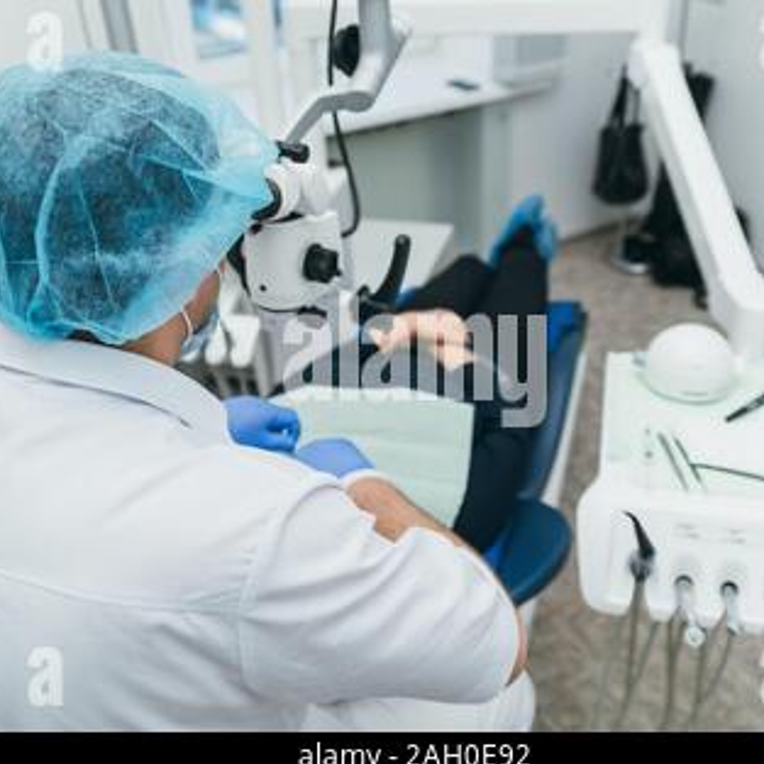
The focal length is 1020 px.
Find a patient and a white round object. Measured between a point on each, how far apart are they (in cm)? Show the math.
Patient: at (467, 362), depth ~ 182.8 cm
White round object: at (691, 364), depth ~ 141.9 cm
Gap across the image ~ 29.2 cm
Depth gap = 182.8 - 141.9 = 40.9 cm
Total distance = sqrt(gap across the image**2 + depth gap**2) = sqrt(29.2**2 + 40.9**2) = 50.3 cm
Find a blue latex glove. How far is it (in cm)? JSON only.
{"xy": [335, 457], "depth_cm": 125.9}
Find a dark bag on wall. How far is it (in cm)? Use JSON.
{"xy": [621, 152], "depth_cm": 301.3}
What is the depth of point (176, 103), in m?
1.00
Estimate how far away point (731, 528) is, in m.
1.23
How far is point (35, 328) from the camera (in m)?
0.98
